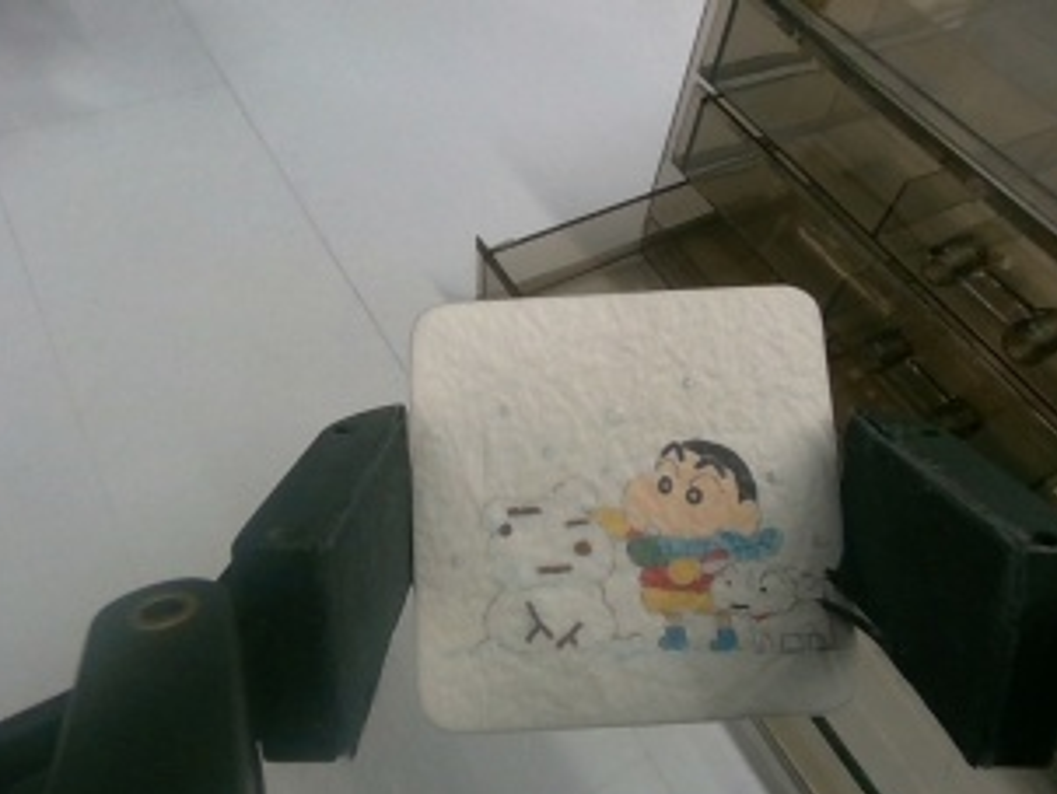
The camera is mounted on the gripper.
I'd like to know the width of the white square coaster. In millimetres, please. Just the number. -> 50
